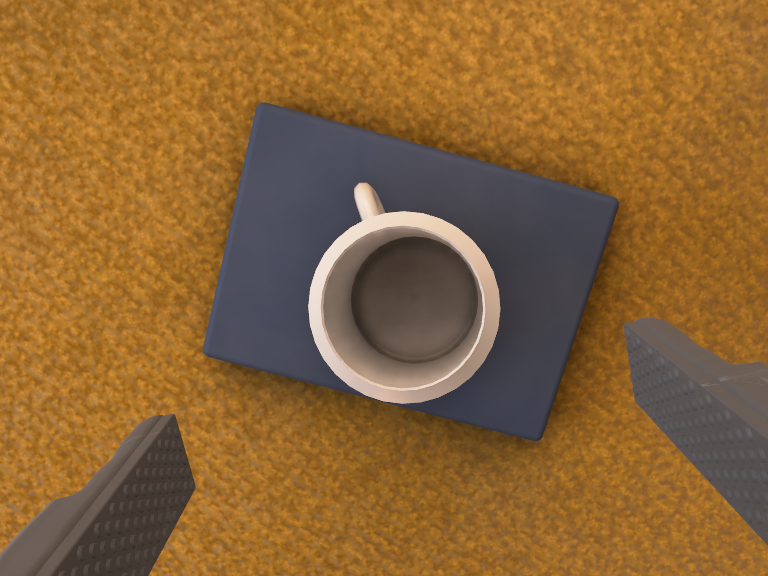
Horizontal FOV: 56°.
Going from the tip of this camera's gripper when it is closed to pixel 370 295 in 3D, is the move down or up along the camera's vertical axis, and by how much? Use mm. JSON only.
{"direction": "up", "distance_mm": 30}

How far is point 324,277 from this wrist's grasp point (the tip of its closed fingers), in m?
0.085

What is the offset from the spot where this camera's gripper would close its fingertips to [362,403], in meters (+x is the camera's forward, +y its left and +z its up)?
(0.187, 0.017, -0.029)

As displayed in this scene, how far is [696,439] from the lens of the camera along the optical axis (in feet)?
0.517

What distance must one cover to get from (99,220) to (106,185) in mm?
19

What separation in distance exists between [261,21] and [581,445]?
27.8cm

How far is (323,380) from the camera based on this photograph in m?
0.364

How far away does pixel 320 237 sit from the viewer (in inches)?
13.75

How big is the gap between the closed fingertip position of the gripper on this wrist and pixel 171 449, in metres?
0.065

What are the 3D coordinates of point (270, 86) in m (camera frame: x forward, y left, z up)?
(0.360, 0.057, 0.101)

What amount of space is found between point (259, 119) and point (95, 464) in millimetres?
215

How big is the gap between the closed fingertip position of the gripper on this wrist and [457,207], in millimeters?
160

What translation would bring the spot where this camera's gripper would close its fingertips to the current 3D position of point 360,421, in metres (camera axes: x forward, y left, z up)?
(0.189, 0.019, -0.039)

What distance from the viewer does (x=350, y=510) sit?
40.5 cm

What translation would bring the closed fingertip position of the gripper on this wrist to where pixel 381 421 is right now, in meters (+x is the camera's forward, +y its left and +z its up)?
(0.189, 0.007, -0.039)

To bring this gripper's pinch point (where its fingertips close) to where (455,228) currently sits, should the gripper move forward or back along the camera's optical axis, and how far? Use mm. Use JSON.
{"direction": "forward", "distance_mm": 68}

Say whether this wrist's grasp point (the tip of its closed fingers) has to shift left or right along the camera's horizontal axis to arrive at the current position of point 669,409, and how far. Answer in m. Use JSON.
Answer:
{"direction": "right", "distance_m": 0.063}

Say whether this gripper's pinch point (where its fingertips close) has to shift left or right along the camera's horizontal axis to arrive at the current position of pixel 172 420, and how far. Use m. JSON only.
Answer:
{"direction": "left", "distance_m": 0.065}

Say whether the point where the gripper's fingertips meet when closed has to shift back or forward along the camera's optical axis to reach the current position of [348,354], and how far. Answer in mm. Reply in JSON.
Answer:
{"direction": "forward", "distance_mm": 97}

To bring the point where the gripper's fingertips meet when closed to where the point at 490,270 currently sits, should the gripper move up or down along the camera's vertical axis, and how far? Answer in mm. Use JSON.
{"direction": "up", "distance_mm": 41}
